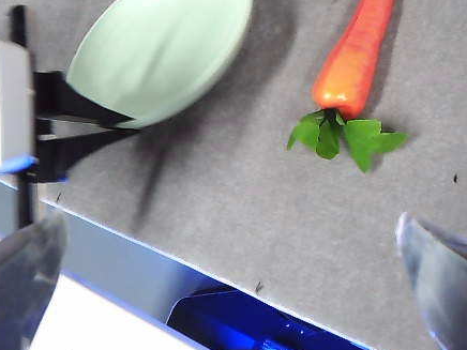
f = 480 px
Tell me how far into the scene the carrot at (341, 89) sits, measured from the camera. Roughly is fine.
357 mm.
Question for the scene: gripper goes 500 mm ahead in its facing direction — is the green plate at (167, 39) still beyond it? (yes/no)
No.
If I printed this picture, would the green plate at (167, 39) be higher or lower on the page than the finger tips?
Higher.
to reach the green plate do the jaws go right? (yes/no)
No.
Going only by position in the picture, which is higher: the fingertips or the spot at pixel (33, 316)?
The fingertips.
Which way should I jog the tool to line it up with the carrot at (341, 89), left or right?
Right.
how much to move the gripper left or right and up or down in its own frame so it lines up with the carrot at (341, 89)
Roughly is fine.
Right by 78 mm, then down by 26 mm.
